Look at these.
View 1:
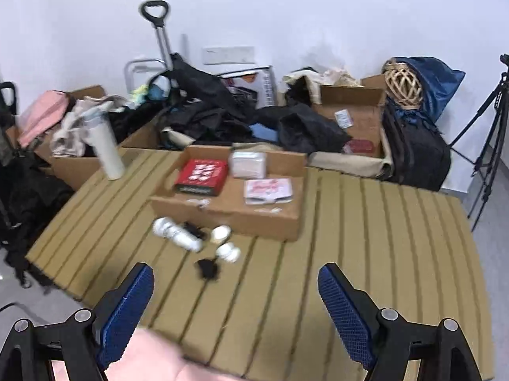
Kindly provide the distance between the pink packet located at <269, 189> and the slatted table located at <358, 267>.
261 millimetres
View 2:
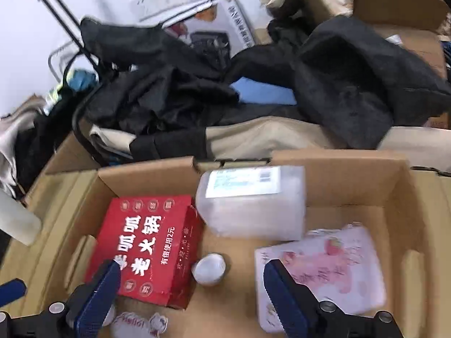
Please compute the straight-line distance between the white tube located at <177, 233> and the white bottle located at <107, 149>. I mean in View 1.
353 millimetres
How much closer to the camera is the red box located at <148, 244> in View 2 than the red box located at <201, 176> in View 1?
376 millimetres
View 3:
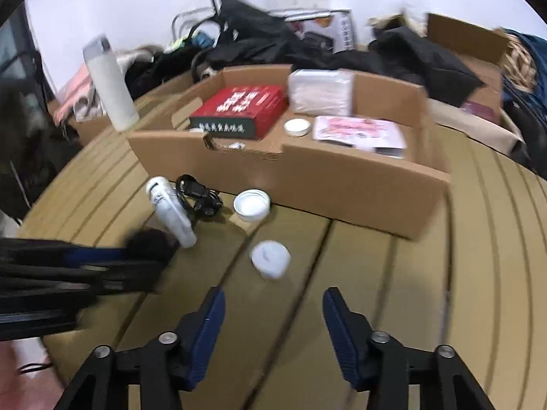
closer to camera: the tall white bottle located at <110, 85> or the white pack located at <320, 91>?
the white pack
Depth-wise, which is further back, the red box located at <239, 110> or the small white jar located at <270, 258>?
the red box
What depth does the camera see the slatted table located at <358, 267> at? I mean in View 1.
403 millimetres
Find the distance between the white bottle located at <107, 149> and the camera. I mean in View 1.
603 millimetres
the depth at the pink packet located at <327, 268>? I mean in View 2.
144 millimetres
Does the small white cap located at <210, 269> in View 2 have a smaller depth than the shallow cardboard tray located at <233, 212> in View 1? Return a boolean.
true
